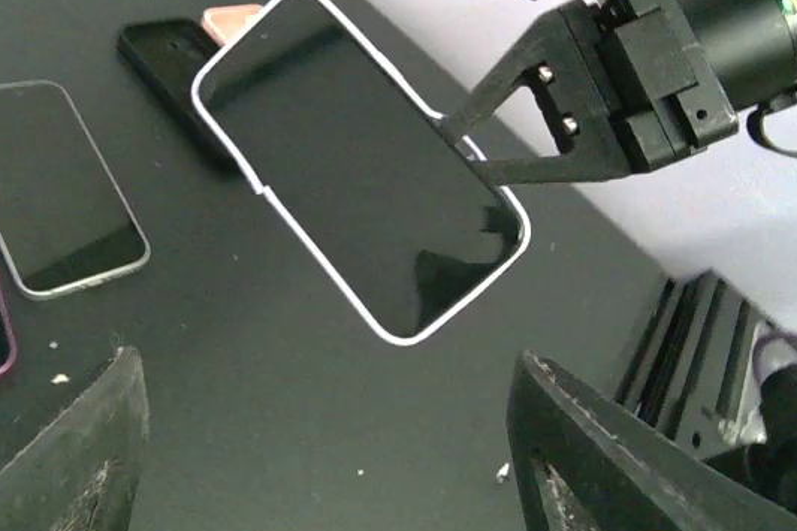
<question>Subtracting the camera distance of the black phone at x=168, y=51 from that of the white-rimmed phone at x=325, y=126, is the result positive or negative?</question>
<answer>negative</answer>
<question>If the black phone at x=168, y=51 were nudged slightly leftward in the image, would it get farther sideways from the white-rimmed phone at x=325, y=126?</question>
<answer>yes</answer>
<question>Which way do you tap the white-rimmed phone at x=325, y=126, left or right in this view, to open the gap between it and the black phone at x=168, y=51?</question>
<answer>right</answer>
